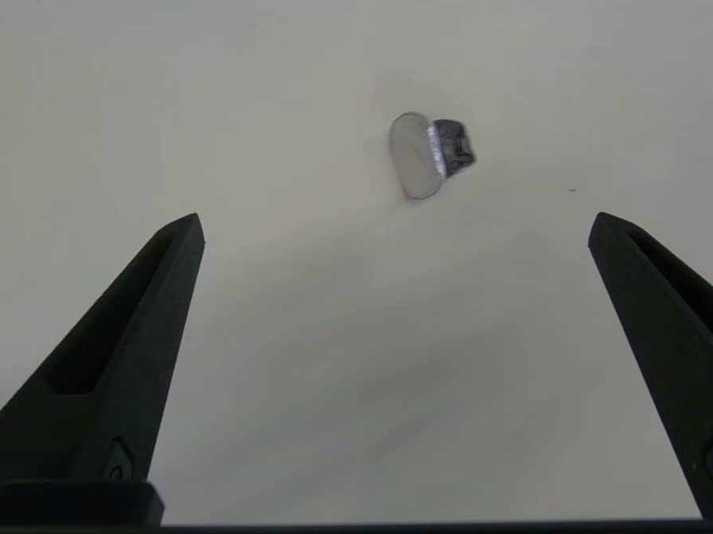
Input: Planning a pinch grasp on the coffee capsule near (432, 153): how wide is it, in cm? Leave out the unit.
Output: 3.4
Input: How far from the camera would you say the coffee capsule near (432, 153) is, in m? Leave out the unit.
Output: 0.211
